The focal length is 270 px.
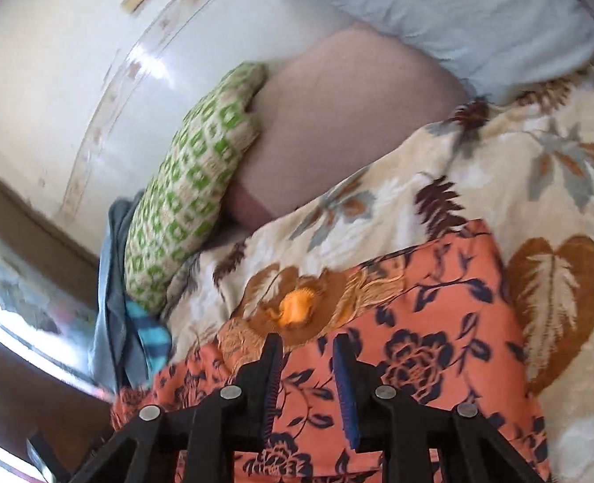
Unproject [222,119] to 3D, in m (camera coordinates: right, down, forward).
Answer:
(-0.124, -0.205, 0.411)

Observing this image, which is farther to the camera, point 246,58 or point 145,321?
point 246,58

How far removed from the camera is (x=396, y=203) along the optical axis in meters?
0.317

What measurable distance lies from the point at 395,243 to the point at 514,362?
0.184m

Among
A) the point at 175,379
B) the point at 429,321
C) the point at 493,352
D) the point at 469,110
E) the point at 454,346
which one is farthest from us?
the point at 175,379

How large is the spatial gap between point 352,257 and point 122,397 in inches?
20.64

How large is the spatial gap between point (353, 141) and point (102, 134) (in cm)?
87.6

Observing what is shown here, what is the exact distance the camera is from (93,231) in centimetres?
106.1

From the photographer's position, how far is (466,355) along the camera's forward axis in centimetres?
15.6

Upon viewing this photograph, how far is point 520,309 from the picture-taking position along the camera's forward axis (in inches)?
6.36

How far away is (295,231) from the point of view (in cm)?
45.2

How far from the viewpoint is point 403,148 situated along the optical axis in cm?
35.2

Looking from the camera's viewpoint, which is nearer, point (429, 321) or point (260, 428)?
point (260, 428)

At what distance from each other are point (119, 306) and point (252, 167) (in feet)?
1.470

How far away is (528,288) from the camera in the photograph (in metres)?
0.165

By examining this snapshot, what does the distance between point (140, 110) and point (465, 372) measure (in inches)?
38.76

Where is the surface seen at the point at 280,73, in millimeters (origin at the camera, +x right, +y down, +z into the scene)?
(-39, -370, 512)

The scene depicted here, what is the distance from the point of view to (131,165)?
83.6 centimetres

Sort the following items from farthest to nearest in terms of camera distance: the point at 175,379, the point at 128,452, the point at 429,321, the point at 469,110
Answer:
the point at 175,379 → the point at 469,110 → the point at 429,321 → the point at 128,452

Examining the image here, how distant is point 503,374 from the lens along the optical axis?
4.89 inches

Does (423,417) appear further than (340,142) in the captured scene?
No

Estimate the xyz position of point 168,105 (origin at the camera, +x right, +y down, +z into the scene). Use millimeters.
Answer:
(-397, -429, 698)

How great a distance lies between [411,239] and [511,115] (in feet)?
0.786
